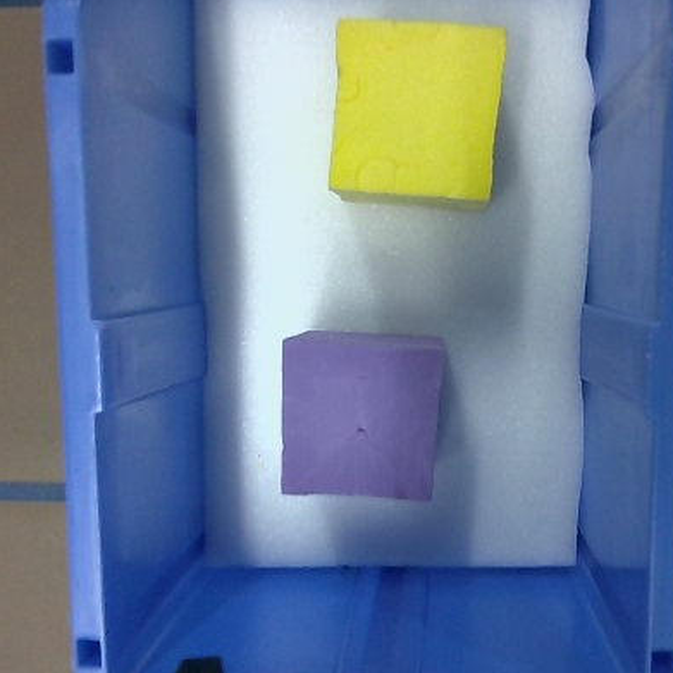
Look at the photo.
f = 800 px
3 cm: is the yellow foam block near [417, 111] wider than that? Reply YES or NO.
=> YES.
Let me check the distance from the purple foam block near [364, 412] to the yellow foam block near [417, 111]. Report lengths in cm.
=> I get 11.0 cm.
